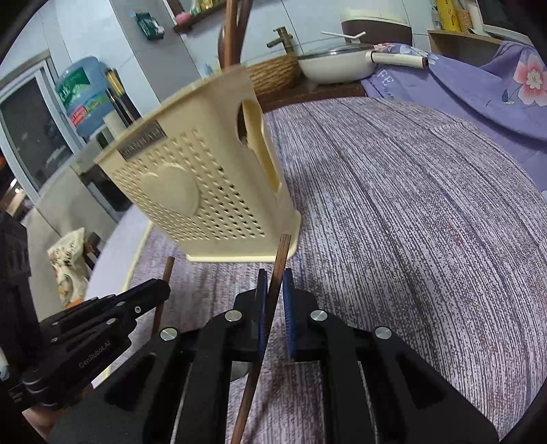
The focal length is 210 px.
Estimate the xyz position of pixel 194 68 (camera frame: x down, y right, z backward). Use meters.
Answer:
(-0.871, -0.450, -0.909)

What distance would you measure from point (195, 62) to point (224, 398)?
1.355 meters

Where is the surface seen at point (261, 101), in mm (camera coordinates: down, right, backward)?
(-424, -42, -667)

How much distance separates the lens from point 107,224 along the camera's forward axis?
911mm

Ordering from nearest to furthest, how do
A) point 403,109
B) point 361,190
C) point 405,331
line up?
1. point 405,331
2. point 361,190
3. point 403,109

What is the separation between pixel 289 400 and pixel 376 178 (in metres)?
0.230

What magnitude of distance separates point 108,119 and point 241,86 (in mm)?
855

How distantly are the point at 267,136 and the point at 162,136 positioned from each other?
80mm

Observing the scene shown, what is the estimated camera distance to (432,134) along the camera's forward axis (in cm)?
23.2

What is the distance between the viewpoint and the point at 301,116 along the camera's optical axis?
16.68 inches

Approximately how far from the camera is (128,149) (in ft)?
0.380

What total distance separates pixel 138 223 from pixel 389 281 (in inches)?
16.55

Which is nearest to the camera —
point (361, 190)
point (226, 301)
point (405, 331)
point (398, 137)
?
point (405, 331)

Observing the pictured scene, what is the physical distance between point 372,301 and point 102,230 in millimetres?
1257

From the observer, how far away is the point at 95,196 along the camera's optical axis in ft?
2.752

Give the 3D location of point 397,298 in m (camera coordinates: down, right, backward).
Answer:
(0.056, 0.089, -0.125)

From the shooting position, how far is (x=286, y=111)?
0.481m

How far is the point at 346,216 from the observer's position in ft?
0.643

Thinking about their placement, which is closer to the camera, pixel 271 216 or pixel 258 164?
pixel 258 164

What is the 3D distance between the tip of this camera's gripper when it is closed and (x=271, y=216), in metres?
0.048

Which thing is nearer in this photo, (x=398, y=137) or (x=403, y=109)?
(x=398, y=137)

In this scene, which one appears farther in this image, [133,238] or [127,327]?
[133,238]

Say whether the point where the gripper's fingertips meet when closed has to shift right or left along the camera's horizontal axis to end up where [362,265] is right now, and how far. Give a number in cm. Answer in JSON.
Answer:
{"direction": "right", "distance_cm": 7.0}

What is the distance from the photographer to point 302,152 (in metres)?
0.311

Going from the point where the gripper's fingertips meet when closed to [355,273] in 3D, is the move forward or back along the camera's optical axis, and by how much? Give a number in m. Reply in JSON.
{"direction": "forward", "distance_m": 0.024}

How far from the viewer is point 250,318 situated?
0.078 meters

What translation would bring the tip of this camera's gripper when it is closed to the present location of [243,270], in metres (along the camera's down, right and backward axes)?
(0.012, -0.030, -0.067)
